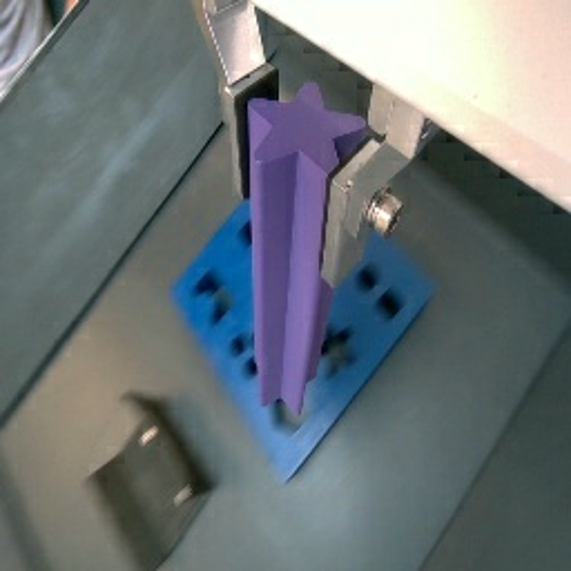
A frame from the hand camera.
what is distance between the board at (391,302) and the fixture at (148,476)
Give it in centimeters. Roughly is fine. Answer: 35 centimeters
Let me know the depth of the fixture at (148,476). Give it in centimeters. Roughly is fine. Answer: 45 centimeters
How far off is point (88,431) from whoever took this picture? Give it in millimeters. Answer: 484 millimeters
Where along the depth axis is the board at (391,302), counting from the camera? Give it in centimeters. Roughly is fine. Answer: 41 centimeters
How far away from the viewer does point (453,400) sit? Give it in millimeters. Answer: 398 millimeters
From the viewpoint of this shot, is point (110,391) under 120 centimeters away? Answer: yes
